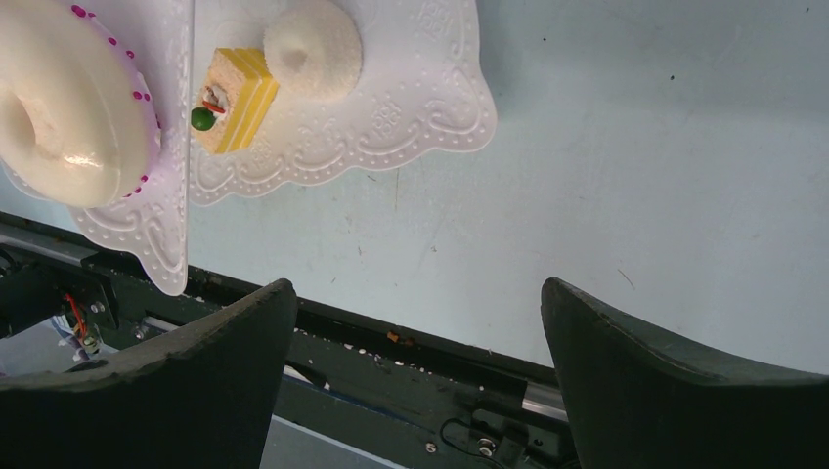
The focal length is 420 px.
What translation, in centimetres, carries the fingertip point onto the donut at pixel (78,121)? Express it along the camera axes: x right, y down, z forward. (-10.1, -5.2, -2.5)
